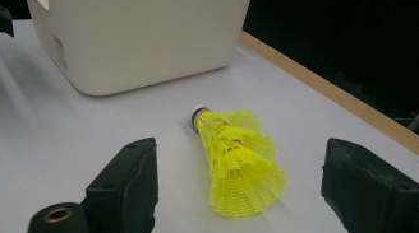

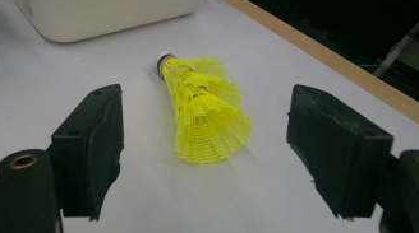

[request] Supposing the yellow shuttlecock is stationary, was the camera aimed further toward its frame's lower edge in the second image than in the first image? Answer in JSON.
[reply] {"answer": "yes"}
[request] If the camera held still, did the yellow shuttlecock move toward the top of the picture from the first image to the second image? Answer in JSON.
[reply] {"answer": "yes"}
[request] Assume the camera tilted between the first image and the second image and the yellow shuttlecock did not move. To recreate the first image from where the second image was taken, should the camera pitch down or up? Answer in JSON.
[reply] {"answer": "up"}
